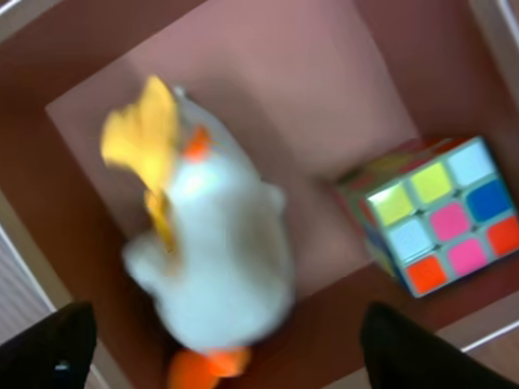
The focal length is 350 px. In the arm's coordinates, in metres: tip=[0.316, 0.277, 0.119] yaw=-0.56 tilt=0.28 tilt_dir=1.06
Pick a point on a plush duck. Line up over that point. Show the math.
Plush duck: pixel (210, 264)
Where the gripper would land: (225, 252)
Offset right in the picture ~ -0.007 m
Offset up in the picture ~ -0.006 m
Picture right, in the arm's axes = (cos(yaw), sin(yaw)) = (cos(-0.56), sin(-0.56)) = (0.847, -0.531)
Picture up, in the arm's axes = (-sin(yaw), cos(yaw)) = (0.531, 0.847)
Move = offset right * picture right + offset up * picture up = -0.007 * (0.847, -0.531) + (-0.006) * (0.531, 0.847) = (-0.009, -0.001) m
Goal = tip + move = (0.316, 0.277) + (-0.009, -0.001) = (0.307, 0.276) m
Length of the move = sqrt((-0.009)**2 + (-0.001)**2) = 0.009 m
Already lined up (within 0.02 m)? 0.009 < 0.02, so yes
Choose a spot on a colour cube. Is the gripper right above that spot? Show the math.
Colour cube: pixel (426, 199)
Where the gripper would land: (225, 252)
Offset right in the picture ~ 0.094 m
Offset up in the picture ~ 0.022 m
Picture right, in the arm's axes = (cos(yaw), sin(yaw)) = (cos(-0.56), sin(-0.56)) = (0.847, -0.531)
Picture up, in the arm's axes = (-sin(yaw), cos(yaw)) = (0.531, 0.847)
Move = offset right * picture right + offset up * picture up = 0.094 * (0.847, -0.531) + 0.022 * (0.531, 0.847) = (0.091, -0.031) m
Goal = tip + move = (0.316, 0.277) + (0.091, -0.031) = (0.407, 0.246) m
Length of the move = sqrt(0.091**2 + (-0.031)**2) = 0.096 m
Lined up (within 0.02 m)? 0.096 >= 0.02, so no
